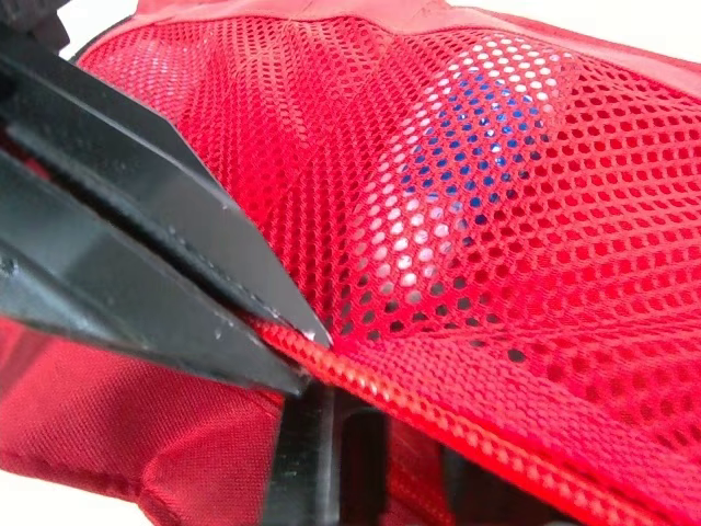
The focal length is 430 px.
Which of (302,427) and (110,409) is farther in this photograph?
(110,409)

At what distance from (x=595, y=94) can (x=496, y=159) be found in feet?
0.131

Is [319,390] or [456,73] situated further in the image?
[456,73]

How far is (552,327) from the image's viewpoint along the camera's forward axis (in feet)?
0.255

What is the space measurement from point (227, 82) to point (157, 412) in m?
0.104

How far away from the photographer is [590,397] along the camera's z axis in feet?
0.221

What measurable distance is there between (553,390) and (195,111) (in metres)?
0.125

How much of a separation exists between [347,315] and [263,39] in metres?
0.121

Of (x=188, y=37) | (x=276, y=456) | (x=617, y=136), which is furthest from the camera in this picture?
(x=188, y=37)

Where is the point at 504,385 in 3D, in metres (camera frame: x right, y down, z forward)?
(0.022, 0.018, 0.063)

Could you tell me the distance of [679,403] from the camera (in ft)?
0.223

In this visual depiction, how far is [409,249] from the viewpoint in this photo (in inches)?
3.52

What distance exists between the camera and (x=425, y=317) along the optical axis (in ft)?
0.263

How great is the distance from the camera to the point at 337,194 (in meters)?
0.105

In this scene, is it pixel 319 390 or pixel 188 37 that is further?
pixel 188 37

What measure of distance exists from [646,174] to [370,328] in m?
0.081

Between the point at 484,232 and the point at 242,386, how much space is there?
5.9 centimetres

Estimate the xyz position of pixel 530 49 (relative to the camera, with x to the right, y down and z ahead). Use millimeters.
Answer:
(53, -64, 126)

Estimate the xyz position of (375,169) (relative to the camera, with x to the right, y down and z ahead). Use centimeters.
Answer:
(0.6, -2.4, 10.7)

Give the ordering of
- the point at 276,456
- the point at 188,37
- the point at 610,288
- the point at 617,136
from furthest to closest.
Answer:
the point at 188,37, the point at 617,136, the point at 610,288, the point at 276,456

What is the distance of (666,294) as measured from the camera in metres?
0.084

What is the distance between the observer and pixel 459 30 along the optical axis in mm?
138

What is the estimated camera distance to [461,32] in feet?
0.446
